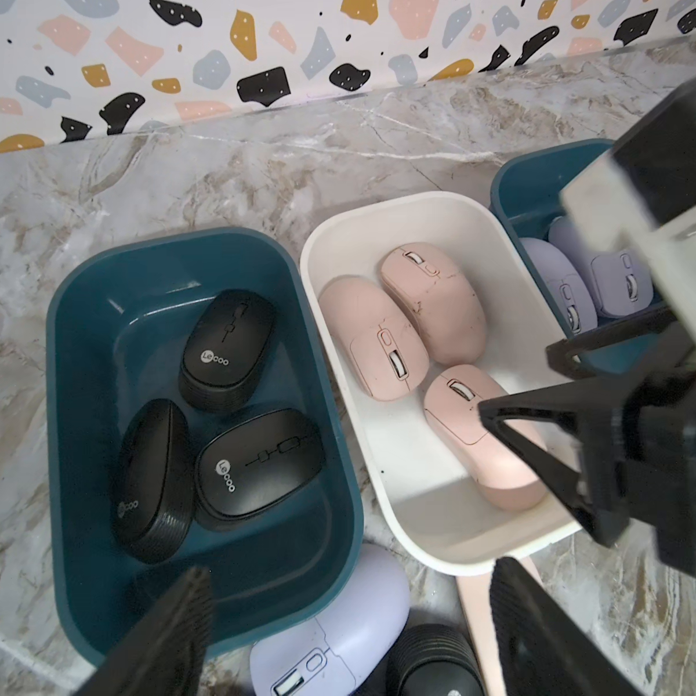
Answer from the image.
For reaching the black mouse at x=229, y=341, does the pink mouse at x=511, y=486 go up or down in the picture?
up
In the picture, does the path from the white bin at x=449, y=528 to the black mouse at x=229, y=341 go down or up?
up
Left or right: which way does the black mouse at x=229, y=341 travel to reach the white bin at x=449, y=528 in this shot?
right
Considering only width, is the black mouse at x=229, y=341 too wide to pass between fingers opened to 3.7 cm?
yes
